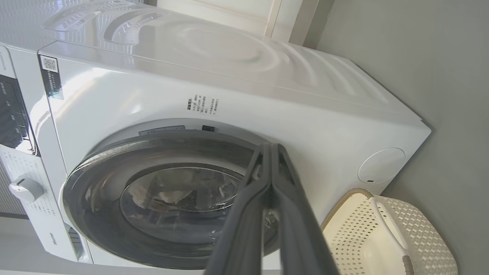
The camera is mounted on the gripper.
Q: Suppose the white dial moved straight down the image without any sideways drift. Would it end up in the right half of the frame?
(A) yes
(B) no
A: (B)
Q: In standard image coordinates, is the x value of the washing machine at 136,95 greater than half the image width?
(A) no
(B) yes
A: (A)
